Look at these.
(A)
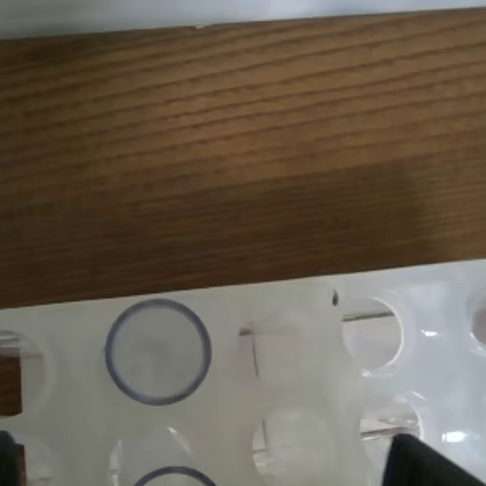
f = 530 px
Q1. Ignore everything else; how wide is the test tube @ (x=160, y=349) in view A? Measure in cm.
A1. 2.4 cm

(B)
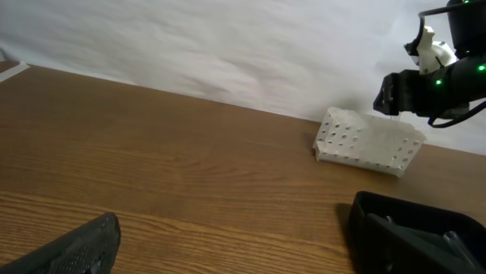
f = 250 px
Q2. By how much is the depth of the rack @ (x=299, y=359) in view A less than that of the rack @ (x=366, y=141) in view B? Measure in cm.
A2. 33.5 cm

